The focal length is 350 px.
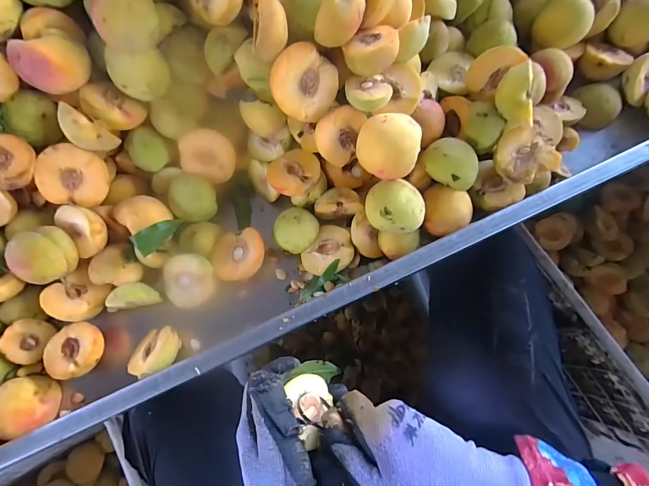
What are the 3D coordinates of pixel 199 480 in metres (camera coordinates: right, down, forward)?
(-0.147, 0.280, 0.407)

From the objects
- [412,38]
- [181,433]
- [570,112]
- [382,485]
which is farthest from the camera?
[570,112]

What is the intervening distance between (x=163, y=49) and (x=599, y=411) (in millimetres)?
924

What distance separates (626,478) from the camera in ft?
0.819

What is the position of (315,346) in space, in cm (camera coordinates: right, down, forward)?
(-1.7, 20.1, 67.3)

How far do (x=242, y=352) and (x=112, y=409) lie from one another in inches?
5.80

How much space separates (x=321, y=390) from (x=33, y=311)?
0.375 m

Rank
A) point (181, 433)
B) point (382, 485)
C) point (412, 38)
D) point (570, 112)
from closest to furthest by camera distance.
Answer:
point (382, 485)
point (412, 38)
point (181, 433)
point (570, 112)

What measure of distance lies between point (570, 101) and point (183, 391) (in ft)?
2.038

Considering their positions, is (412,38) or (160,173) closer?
(412,38)

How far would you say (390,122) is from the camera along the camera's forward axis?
362 millimetres

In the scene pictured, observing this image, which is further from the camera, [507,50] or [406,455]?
[507,50]

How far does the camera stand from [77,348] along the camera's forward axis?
1.332 feet

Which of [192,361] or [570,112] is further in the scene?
[570,112]

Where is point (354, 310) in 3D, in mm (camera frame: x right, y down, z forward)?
(58, 132, 677)

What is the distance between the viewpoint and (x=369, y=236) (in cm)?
42.2

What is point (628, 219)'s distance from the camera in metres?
0.650

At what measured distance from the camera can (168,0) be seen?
0.382 m

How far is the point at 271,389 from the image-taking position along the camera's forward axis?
0.907ft

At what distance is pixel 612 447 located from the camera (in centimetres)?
71.0

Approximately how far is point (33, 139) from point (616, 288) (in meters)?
0.929

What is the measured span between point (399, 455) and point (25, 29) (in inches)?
20.65

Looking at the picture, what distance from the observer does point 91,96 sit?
0.389 m
